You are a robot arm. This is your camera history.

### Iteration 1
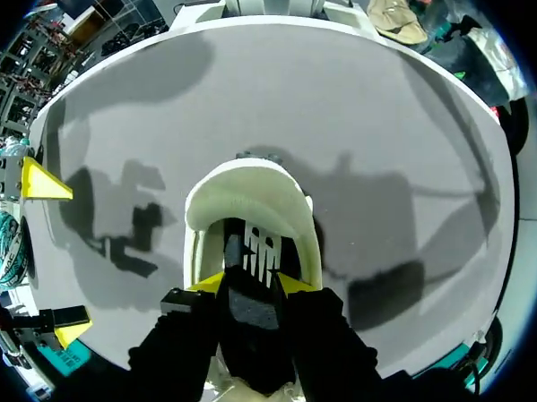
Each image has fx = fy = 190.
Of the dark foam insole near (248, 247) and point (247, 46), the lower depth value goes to the dark foam insole near (248, 247).

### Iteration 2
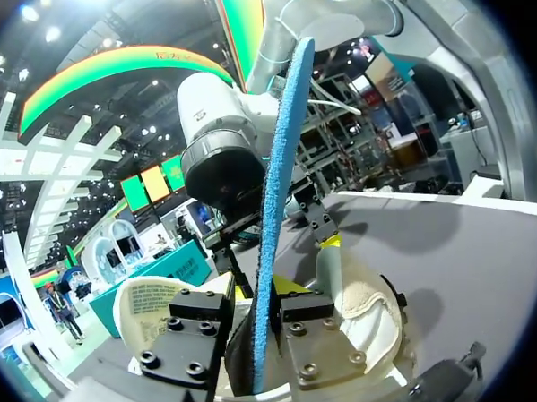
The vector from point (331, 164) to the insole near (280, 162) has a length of 98.3 inches.
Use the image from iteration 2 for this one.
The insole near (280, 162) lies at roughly 2.7 inches from the camera.
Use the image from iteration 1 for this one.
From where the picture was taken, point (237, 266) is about 4.9 inches away.
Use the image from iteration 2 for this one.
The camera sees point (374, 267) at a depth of 8.9 inches.
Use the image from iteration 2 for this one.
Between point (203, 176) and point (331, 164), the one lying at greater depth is point (331, 164).
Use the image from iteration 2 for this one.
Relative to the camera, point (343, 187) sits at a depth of 98.8 inches.
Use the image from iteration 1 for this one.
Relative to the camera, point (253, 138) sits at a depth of 7.2 inches.
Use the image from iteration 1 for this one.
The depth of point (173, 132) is 7.2 inches.
